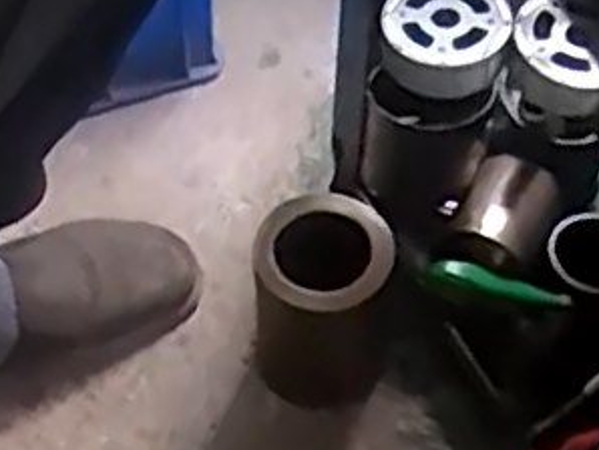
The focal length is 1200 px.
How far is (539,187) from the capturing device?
865 millimetres

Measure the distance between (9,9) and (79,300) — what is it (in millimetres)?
322

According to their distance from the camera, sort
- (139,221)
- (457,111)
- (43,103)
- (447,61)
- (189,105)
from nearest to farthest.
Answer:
(447,61) < (43,103) < (457,111) < (139,221) < (189,105)

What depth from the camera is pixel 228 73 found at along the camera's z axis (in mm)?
1011

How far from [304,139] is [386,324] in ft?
0.646

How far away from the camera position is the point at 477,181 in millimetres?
865

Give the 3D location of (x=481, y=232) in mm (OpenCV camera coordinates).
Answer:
(125, 5, 842)

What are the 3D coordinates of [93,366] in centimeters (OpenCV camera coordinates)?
(-14.5, 10.0, 84.0)

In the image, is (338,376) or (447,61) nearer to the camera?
(447,61)

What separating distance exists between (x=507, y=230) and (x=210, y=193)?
0.230 meters

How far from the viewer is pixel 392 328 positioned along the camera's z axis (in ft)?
2.779

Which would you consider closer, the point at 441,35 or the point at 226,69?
the point at 441,35

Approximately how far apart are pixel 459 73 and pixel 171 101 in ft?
1.759

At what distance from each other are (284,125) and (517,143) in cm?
19.1

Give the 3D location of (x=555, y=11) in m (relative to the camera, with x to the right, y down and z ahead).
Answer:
(0.109, -0.091, 0.514)

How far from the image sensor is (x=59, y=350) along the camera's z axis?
2.744ft

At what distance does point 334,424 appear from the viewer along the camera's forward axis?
0.827m

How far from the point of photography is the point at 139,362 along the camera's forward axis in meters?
0.856

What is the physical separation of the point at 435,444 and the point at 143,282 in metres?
0.231

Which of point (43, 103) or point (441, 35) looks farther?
point (43, 103)

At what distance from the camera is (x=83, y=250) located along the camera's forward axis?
2.758ft

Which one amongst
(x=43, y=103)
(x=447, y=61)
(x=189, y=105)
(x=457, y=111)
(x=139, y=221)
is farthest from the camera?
(x=189, y=105)

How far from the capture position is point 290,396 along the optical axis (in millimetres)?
834
